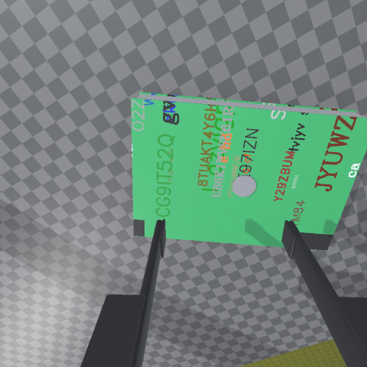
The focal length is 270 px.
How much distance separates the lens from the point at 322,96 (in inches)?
8.48

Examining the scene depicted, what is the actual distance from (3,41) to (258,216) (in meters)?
0.24

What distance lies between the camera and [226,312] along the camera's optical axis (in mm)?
333

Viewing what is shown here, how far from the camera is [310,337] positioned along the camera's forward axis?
34.7 cm

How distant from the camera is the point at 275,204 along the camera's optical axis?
0.741 feet

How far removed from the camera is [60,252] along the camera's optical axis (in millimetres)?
301

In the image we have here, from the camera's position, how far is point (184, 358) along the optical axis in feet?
1.24

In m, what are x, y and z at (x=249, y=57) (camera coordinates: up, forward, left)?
(0.096, 0.205, -0.051)

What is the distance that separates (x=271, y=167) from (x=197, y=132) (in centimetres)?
6.5

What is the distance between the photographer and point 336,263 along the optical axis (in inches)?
11.45

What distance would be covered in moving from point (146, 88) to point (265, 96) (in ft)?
0.32

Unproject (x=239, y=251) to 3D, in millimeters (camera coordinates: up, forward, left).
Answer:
(-73, 289, -60)

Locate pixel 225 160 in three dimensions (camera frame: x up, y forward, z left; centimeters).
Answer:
(1.8, 21.0, -3.3)

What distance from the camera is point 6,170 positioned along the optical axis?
25.9 centimetres

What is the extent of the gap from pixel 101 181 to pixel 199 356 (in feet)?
0.94

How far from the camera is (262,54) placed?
204 mm

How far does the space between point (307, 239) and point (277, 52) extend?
15.9 cm
